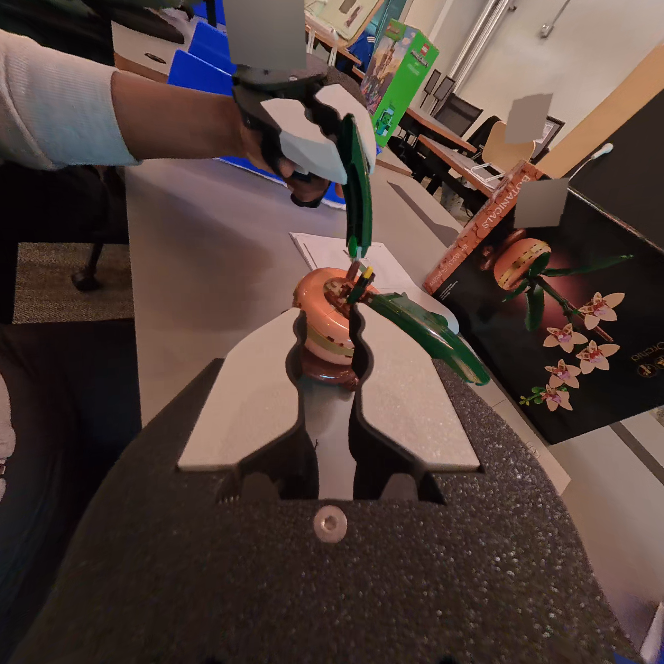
Input: Pixel column 108, row 12 is how far from the camera, in metres? Number only.
Output: 0.568
Input: Pixel column 394, row 380 is how far from the camera, in metres? Number only.
Output: 0.085
Input: Pixel column 102, row 461 is how far from the camera, in metres? Number only.
Output: 0.262
Input: Pixel column 471, row 199 is how far from the camera, in metres? Number only.
Output: 1.866
Input: Pixel column 160, row 348 is how far from the camera, in metres? Number only.
Output: 0.198
Input: Pixel column 416, row 484 is how far from the camera, in metres? Number only.
Output: 0.064
